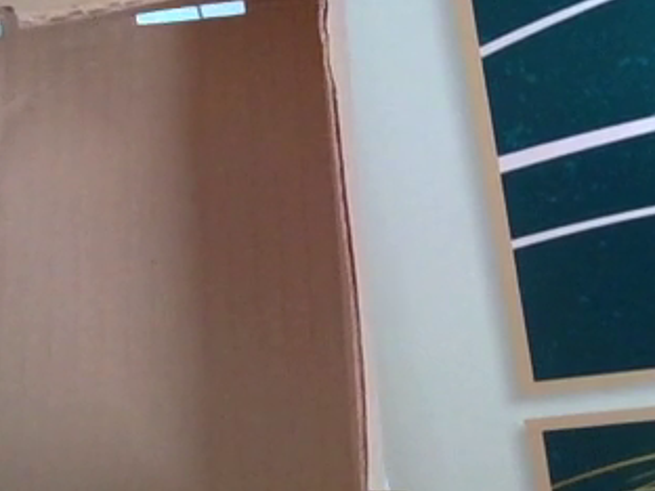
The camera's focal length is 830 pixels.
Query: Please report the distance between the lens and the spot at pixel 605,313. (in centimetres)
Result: 54.5 cm
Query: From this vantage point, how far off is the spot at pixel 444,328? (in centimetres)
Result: 56.4 cm
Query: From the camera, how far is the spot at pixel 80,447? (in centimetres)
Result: 12.2 cm
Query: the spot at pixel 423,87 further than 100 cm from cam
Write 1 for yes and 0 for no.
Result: 0
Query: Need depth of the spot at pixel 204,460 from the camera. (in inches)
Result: 4.8 in
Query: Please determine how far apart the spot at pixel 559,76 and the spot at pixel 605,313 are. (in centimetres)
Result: 16.5 cm
